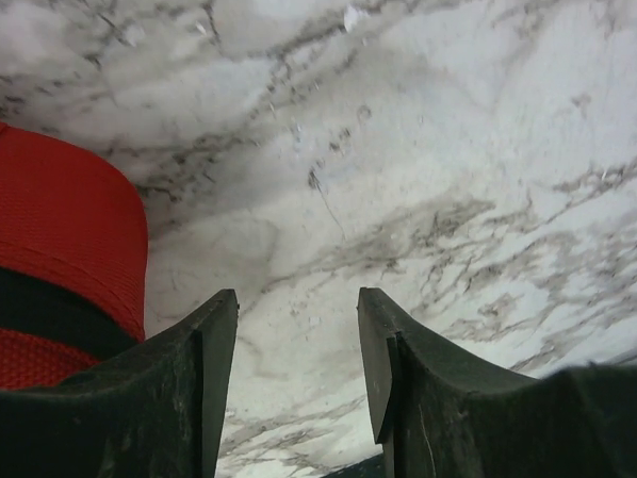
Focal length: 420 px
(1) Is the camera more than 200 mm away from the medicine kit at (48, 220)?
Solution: no
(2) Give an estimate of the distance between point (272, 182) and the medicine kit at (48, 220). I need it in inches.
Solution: 3.5 in
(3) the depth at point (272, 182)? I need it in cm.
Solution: 18.2 cm
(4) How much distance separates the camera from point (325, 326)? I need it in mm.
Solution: 238 mm
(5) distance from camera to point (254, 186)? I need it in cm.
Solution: 18.0 cm
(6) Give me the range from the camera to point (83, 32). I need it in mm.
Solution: 134 mm
